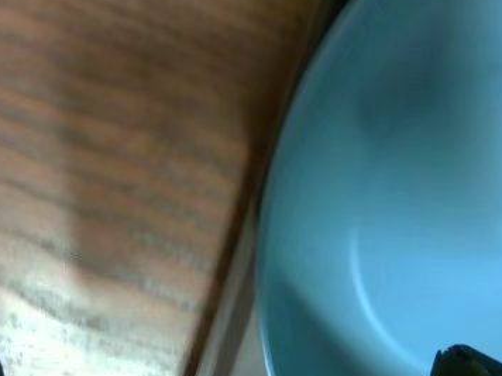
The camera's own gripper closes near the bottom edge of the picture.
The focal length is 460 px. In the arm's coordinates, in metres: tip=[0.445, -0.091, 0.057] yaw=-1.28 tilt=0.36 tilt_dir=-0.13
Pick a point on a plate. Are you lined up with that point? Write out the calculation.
Plate: at (468, 176)
Going straight down, the gripper lands at: (190, 288)
Offset right in the picture ≈ 0.094 m
Offset up in the picture ≈ 0.039 m
Picture right, in the arm's axes = (cos(yaw), sin(yaw)) = (cos(-1.28), sin(-1.28)) = (0.287, -0.958)
Picture up, in the arm's axes = (-sin(yaw), cos(yaw)) = (0.958, 0.287)
Move = offset right × picture right + offset up × picture up = 0.094 × (0.287, -0.958) + 0.039 × (0.958, 0.287) = (0.064, -0.079) m
Target = tip + move = (0.445, -0.091) + (0.064, -0.079) = (0.509, -0.170) m
Distance to move = √(0.064² + (-0.079)²) = 0.102 m
Lined up (within 0.02 m)? 0.102 ≥ 0.02, so no
